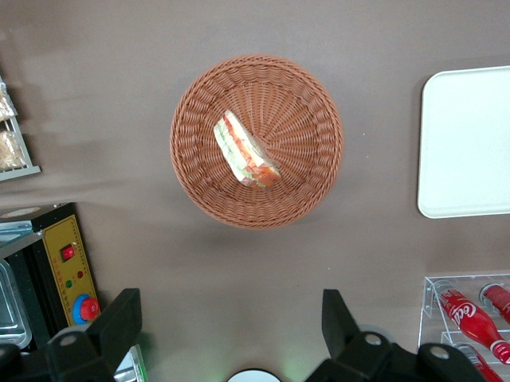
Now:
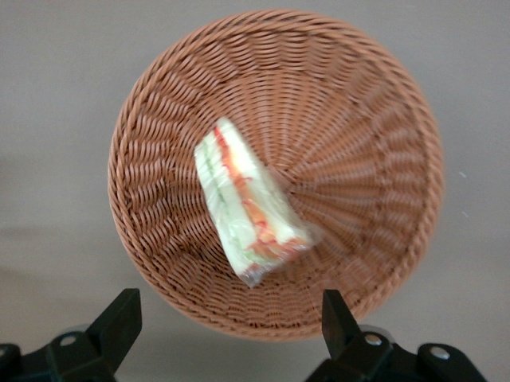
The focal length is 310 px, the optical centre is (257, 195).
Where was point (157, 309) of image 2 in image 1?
[195, 224]
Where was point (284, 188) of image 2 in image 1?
[262, 146]
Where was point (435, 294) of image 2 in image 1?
[355, 204]
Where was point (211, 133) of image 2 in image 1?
[222, 118]
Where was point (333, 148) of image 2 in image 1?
[288, 123]
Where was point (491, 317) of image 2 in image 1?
[387, 216]
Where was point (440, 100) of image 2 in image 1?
[347, 93]
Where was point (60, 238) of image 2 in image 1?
[138, 185]
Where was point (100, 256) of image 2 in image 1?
[161, 194]
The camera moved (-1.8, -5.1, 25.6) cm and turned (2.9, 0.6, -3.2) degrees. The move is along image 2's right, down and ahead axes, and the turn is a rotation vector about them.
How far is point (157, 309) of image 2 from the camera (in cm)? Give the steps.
In image 1: (195, 224)
Lens distortion: small
Without the rotation = (195, 224) rotated by (-2.9, -0.6, 3.2) degrees = (189, 236)
Disparity in y = 236 − 309 = -73 px
Pixels from centre = 236 − 195 = 41 px
Depth = (focal length × move down − pixels from centre × move ahead) / disparity = (310 × (-5.1) − 41 × 25.6) / (-73) = (-1581 − 1049.6) / (-73) = -2630.6 / (-73) = 36.0 cm
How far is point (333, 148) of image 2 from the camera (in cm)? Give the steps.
In image 1: (288, 123)
Lens distortion: small
Without the rotation = (288, 123) rotated by (-2.9, -0.6, 3.2) degrees = (288, 141)
Disparity in x = 288 − 333 = -45 px
Pixels from centre = 288 − 257 = 31 px
Depth = (focal length × move right − pixels from centre × move ahead) / disparity = (310 × (-1.8) − 31 × 25.6) / (-45) = (-558 − 793.6) / (-45) = -1351.6 / (-45) = 30.0 cm
